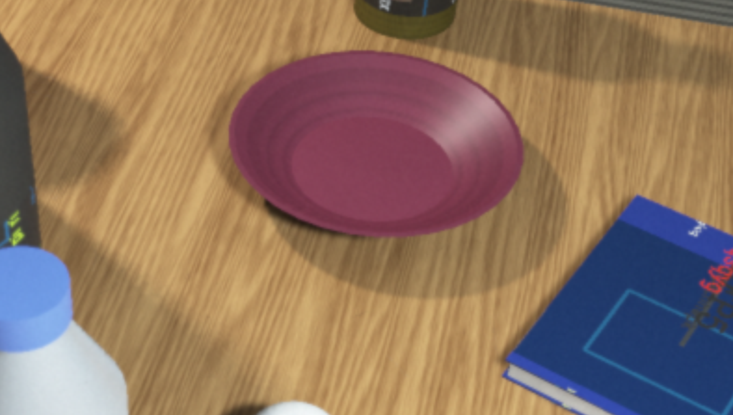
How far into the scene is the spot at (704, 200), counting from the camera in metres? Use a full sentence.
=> Looking through the camera, the spot at (704, 200) is about 0.706 m away.
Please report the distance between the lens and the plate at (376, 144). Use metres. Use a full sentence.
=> The plate at (376, 144) appears at a camera distance of 0.711 m.
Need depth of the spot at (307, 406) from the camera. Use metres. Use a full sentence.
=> The photo places the spot at (307, 406) at a depth of 0.532 m.
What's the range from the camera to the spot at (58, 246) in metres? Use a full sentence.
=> The distance from the camera to the spot at (58, 246) is 0.642 m.
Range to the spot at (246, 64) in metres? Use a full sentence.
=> The spot at (246, 64) lies at roughly 0.760 m from the camera.
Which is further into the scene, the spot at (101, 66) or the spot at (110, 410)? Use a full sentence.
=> Ranking the spot at (101, 66) and the spot at (110, 410) by depth, the farther comes out as the spot at (101, 66).
